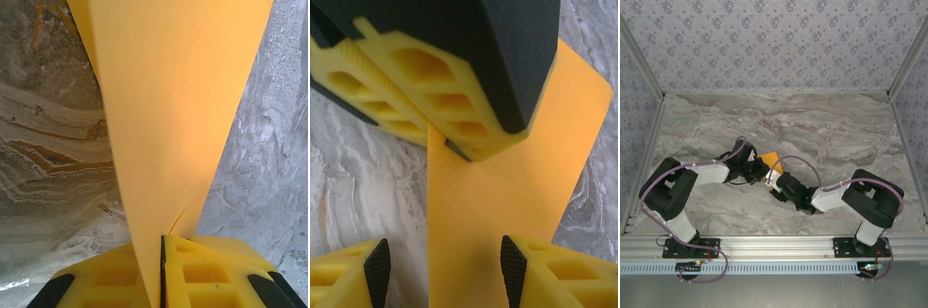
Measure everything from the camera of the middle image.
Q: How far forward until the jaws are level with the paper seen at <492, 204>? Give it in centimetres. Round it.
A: 2
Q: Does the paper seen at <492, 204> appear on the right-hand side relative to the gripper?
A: Yes
